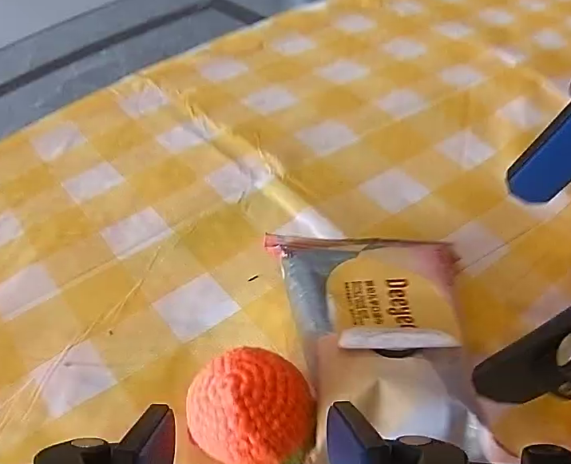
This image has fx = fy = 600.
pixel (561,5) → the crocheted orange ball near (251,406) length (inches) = 20.2
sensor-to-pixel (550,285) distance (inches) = 10.4
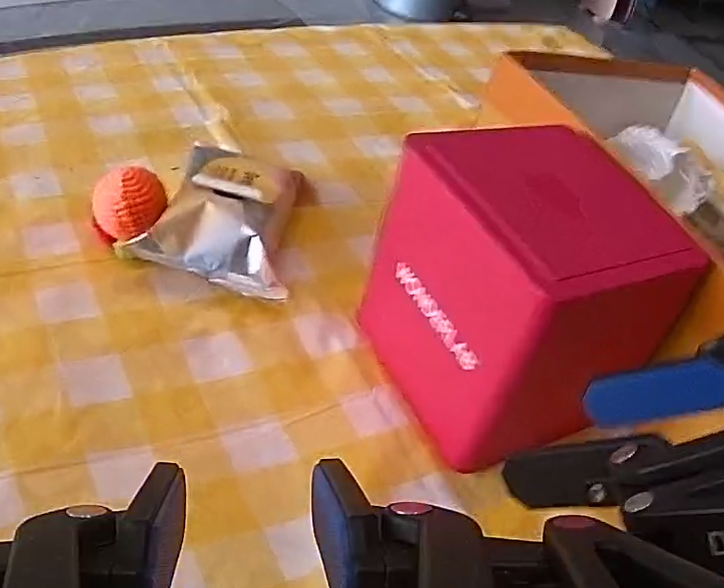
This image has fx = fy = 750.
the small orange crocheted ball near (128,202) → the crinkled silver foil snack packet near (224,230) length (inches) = 2.1
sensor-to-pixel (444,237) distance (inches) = 12.9
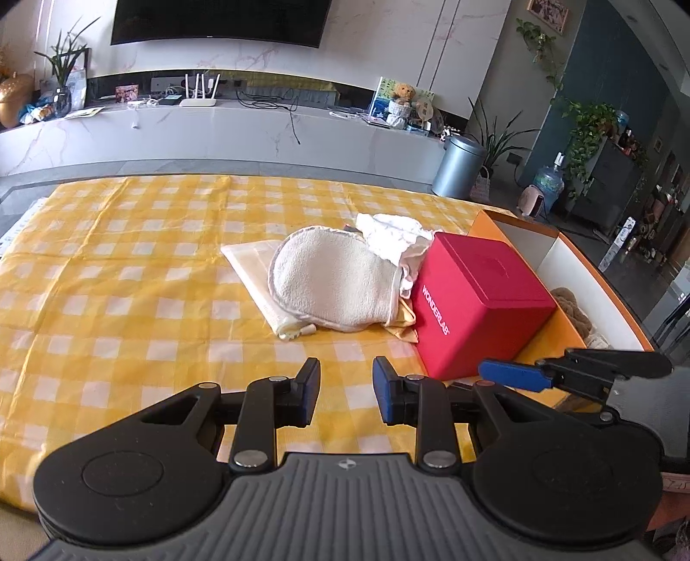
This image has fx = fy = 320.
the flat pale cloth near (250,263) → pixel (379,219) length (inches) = 7.3
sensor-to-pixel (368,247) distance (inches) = 15.7
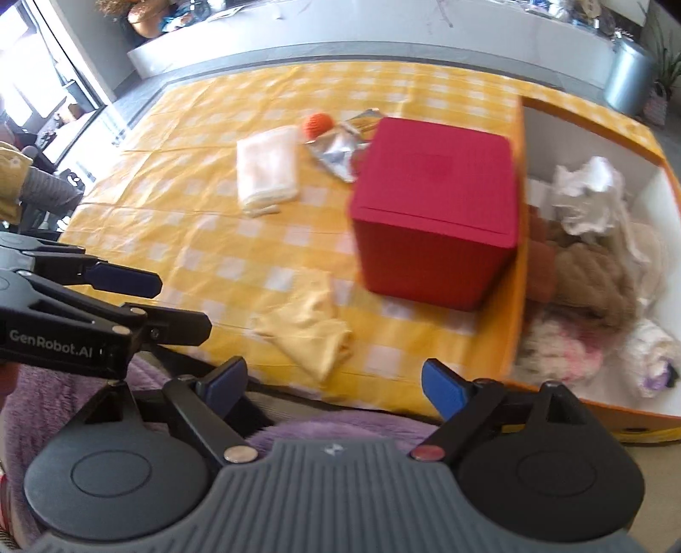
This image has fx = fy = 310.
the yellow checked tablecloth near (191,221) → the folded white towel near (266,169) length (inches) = 4.8
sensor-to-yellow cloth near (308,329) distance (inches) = 11.6
